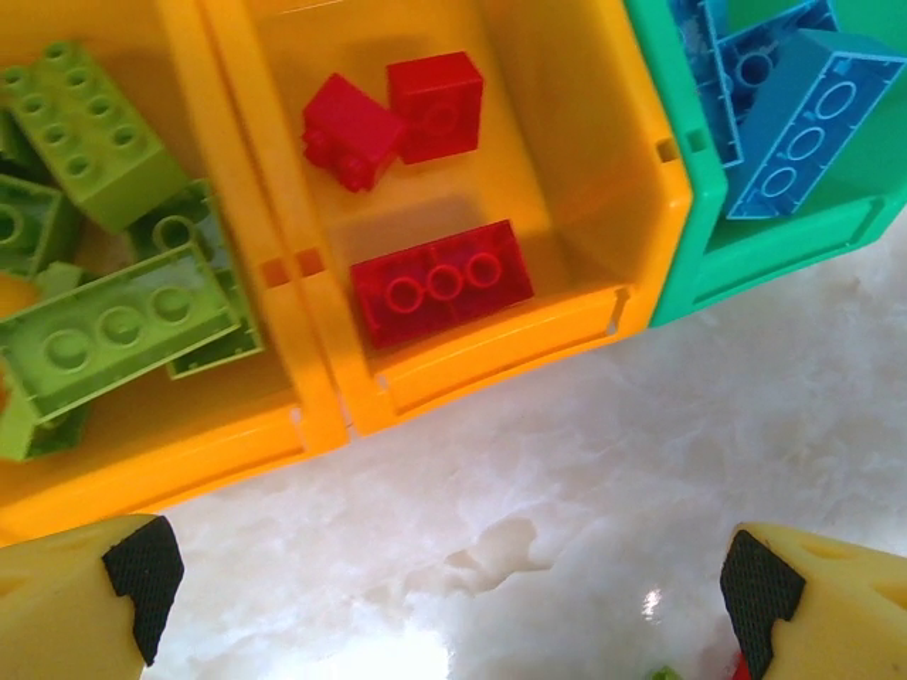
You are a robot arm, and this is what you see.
Q1. Cutting away the image from the bottom up, is the red lego near <427, 289> gone before the lime green brick near <102, 152>?
A1. Yes.

Q2. If you rotated this photo by 180 degrees, would the red lego near <427, 289> be the higher of the two, compared with the lime green brick near <102, 152>?
A2. Yes.

Q3. Going to the lime green brick near <102, 152> after the red lego near <427, 289>, would the gripper head left or right?
A3. Left.

Q4. If a person has spotted the red lego near <427, 289>, is looking leftward in the picture the right advice for finding the lime green brick near <102, 152>?
A4. Yes.

